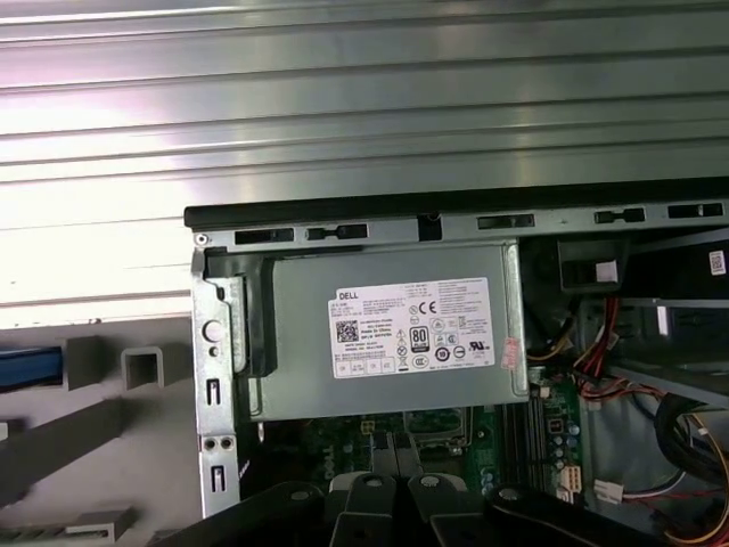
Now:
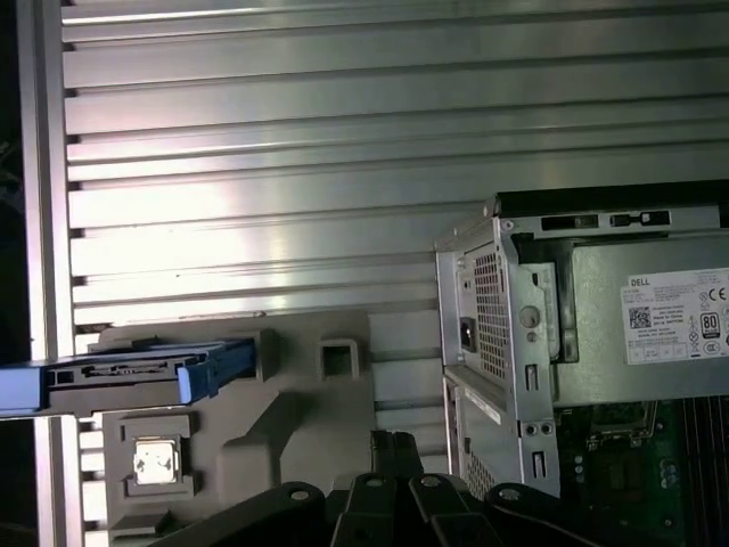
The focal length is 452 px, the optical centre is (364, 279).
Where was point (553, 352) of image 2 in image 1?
[238, 367]
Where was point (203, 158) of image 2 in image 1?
[36, 167]
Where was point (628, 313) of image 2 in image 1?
[335, 327]
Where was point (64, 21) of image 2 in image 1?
out of view
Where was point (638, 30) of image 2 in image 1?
[475, 37]
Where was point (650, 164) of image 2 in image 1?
[486, 171]
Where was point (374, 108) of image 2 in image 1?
[207, 116]
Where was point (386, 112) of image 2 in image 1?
[219, 120]
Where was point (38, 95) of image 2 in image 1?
out of view
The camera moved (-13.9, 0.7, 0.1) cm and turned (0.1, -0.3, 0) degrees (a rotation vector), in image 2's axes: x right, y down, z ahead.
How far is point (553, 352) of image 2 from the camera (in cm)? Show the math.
Same point in image 1: (238, 367)
Lens distortion: small
Without the rotation = (238, 367) rotated by (-0.1, 0.3, 0) degrees = (241, 368)
Shift in x = 241 - 553 = -312 px
Pixels from centre = 241 - 364 = -123 px
Depth = (focal length * move right - pixels from centre * move ahead) / shift = (452 * (-13.9) - (-123) * 0.1) / (-312) = (-6282.8 - (-12.3)) / (-312) = -6270.5 / (-312) = 20.1 cm
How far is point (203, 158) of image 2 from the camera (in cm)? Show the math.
Same point in image 1: (36, 167)
Lens distortion: small
Without the rotation = (36, 167) rotated by (-0.1, 0.3, 0) degrees = (40, 168)
Shift in x = 40 - 203 = -163 px
Pixels from centre = 40 - 364 = -324 px
Depth = (focal length * move right - pixels from centre * move ahead) / shift = (452 * (-13.9) - (-324) * 0.1) / (-163) = (-6282.8 - (-32.4)) / (-163) = -6250.4 / (-163) = 38.3 cm
